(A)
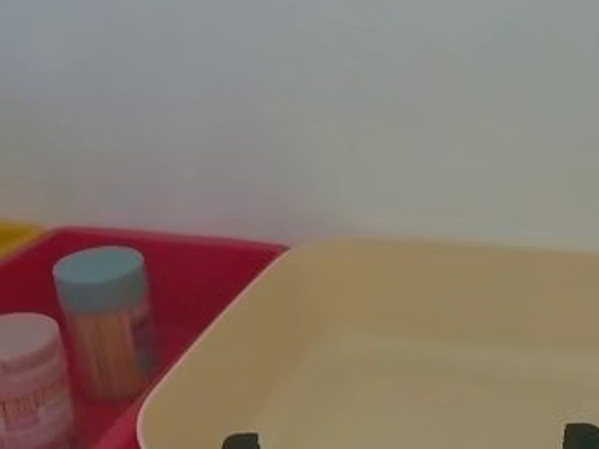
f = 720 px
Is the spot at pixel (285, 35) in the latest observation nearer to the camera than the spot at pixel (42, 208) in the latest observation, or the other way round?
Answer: spot at pixel (285, 35) in the latest observation
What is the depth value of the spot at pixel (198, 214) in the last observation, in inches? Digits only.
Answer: 21
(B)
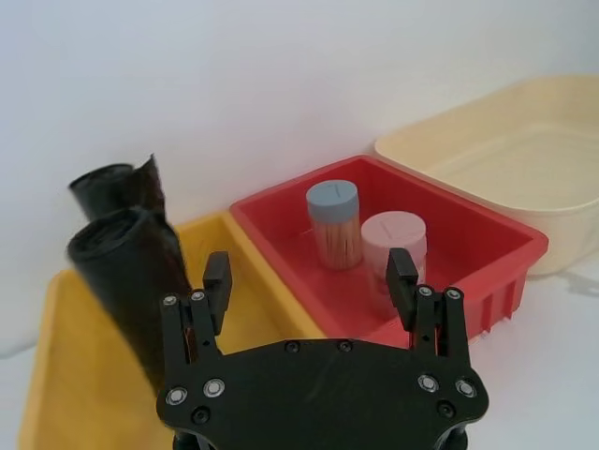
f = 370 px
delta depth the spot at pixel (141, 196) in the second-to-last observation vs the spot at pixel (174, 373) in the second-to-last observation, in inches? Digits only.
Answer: 9
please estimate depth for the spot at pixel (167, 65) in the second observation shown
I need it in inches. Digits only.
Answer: 13
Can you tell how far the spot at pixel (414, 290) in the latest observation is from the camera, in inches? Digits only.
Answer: 6
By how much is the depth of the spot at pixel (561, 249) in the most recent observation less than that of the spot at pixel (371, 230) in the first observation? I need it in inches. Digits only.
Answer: 7
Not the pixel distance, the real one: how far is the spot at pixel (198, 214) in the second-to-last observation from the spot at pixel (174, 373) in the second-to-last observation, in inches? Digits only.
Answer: 9
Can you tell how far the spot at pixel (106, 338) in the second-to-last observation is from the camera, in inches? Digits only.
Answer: 16
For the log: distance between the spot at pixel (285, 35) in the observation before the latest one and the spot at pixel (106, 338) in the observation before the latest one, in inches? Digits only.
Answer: 8
